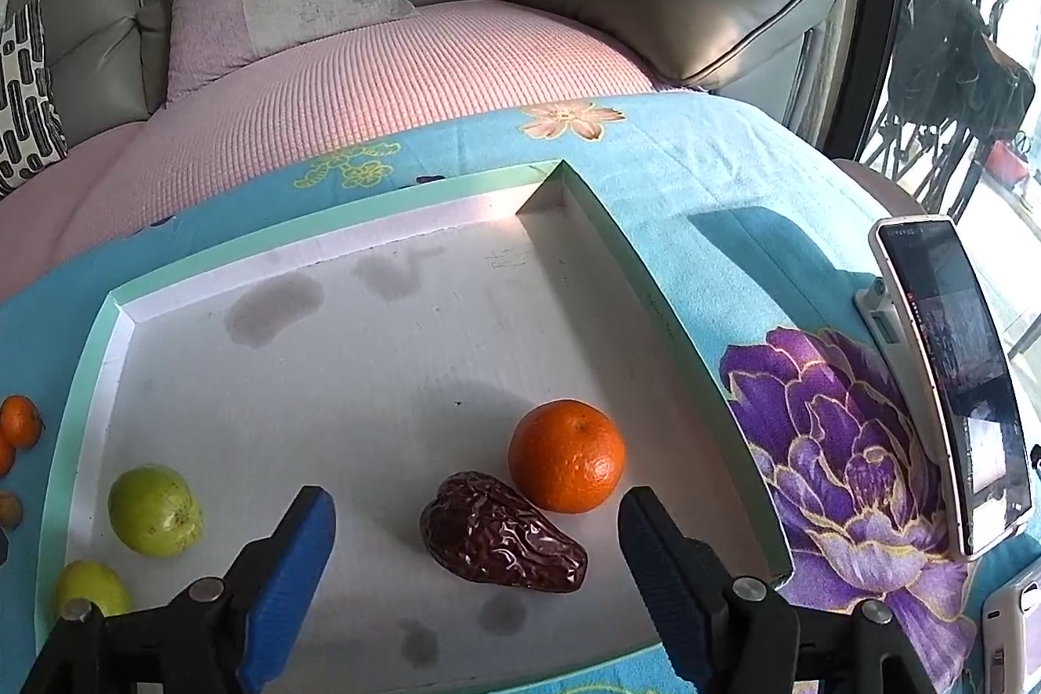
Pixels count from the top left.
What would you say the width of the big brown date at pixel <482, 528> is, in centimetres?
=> That'd be about 2.9 centimetres.
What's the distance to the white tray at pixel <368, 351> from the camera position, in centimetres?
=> 22.0 centimetres, roughly.
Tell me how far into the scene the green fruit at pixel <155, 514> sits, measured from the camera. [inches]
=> Close to 5.8 inches.
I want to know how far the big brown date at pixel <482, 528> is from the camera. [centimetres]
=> Its depth is about 13.8 centimetres.
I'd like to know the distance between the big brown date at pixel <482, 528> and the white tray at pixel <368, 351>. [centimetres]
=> It comes to 11.2 centimetres.
